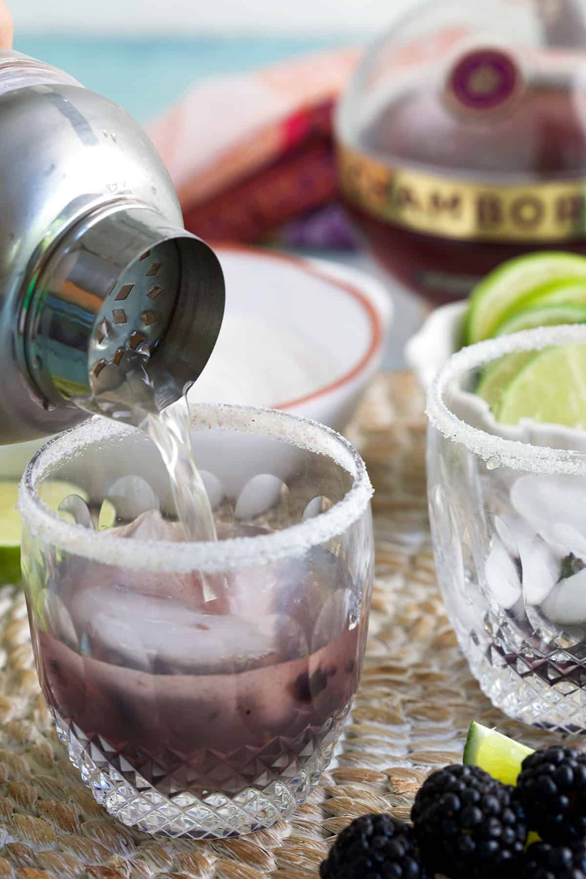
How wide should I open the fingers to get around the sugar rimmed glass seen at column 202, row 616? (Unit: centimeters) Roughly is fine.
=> 8 cm.
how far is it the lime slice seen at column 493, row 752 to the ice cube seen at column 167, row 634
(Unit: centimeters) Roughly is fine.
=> 9 cm.
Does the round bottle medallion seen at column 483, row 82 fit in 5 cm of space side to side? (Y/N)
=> Y.
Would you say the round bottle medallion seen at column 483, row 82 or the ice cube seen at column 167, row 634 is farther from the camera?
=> The round bottle medallion.
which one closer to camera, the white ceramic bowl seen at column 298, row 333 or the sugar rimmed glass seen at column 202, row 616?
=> The sugar rimmed glass.
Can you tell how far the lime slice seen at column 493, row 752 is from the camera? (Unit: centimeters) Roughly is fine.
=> 44 cm.
